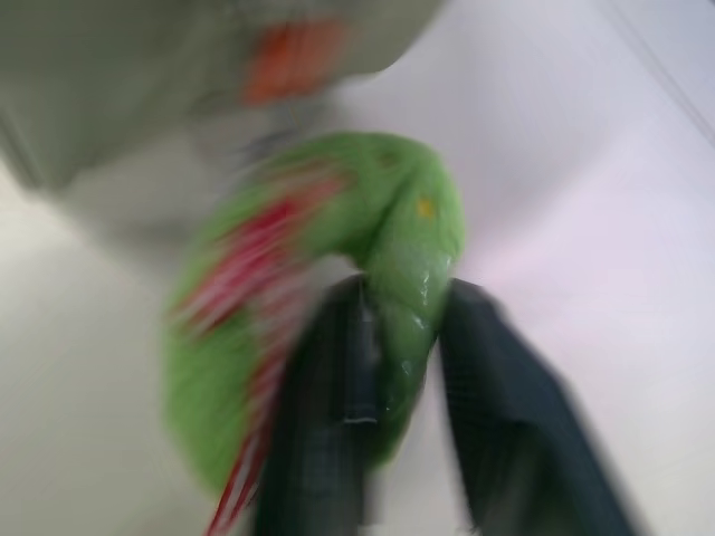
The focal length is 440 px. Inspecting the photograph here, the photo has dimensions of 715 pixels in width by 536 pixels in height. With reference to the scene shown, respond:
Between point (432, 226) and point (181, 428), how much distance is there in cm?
5.6

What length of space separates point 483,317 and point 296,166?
0.044 m

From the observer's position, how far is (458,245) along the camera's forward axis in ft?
0.288

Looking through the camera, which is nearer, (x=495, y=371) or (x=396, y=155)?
(x=495, y=371)

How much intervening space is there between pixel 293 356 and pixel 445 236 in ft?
0.124

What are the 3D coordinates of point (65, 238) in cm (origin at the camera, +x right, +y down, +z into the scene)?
(-6.1, -0.6, 9.3)

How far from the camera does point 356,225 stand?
0.280ft

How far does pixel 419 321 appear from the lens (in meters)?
0.080

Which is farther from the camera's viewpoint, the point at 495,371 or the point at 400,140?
the point at 400,140

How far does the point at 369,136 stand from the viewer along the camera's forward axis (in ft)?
0.305

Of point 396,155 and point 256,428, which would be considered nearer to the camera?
point 256,428

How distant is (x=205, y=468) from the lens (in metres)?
0.067

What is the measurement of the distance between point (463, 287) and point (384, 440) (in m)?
0.032

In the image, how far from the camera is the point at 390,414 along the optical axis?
0.252 feet

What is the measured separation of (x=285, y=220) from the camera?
8.0 cm

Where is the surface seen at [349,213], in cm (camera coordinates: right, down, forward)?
(-0.1, -1.0, 8.5)

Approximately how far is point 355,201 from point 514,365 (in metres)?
0.041

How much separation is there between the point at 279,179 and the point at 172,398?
0.042 metres

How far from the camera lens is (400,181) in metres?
0.088

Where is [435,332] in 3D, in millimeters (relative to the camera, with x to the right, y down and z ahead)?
(15, 12, 81)

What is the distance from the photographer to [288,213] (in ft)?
0.264
